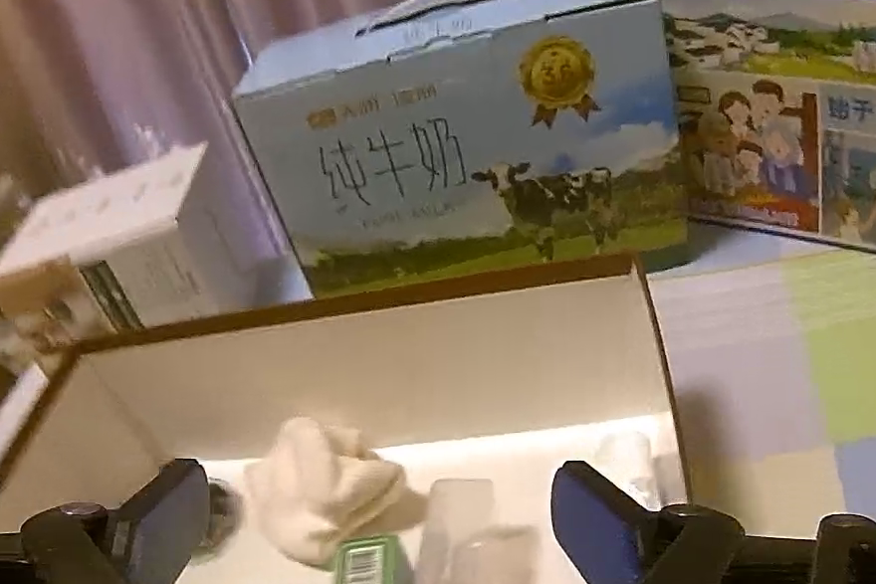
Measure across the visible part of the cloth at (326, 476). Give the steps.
True size ≈ 7.9 cm
Edge pixels: (272, 543), (360, 437)
Apparent size = sqrt((360 - 272)^2 + (543 - 437)^2) = 138 px
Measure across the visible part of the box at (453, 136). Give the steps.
True size ≈ 27.0 cm
Edge pixels: (258, 163), (672, 107)
Apparent size = sqrt((672 - 258)^2 + (163 - 107)^2) = 418 px
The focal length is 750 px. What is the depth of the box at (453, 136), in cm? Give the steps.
Distance from the camera = focal length * true size / apparent size = 750 * 27.0 / 418 = 48.4 cm
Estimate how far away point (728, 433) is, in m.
0.381
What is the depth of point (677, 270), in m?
0.505
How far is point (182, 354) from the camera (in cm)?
43.4
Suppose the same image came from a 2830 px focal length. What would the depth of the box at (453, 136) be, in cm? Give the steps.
Distance from the camera = focal length * true size / apparent size = 2830 * 27.0 / 418 = 182.8 cm
